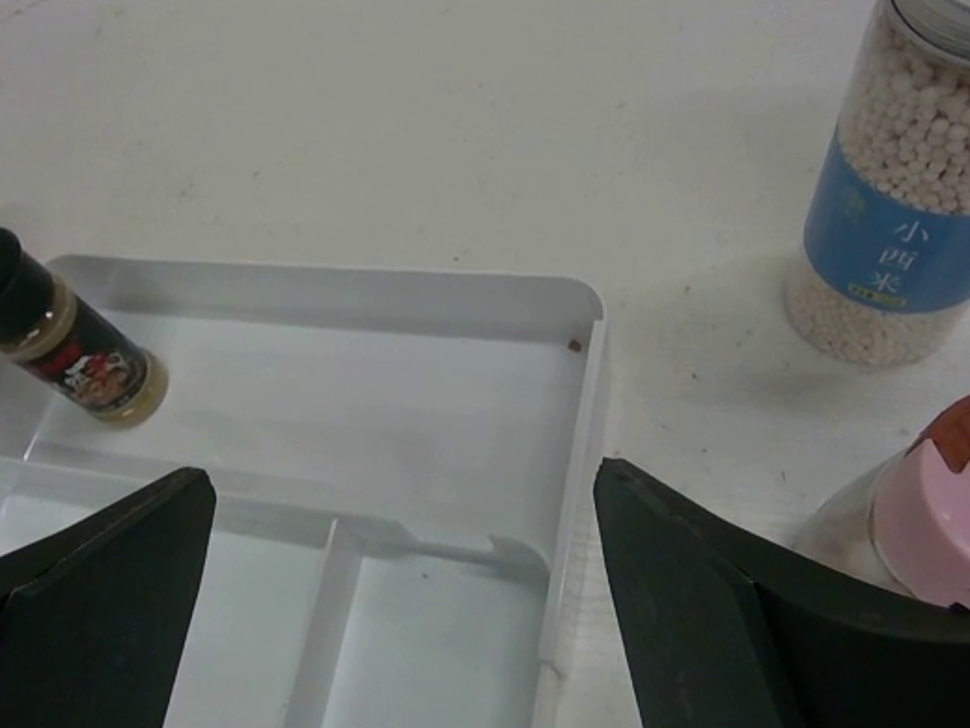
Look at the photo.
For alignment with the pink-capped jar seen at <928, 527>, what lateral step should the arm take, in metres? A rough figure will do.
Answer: 0.11 metres to the right
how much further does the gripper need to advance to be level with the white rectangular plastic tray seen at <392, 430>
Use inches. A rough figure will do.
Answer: 4 inches
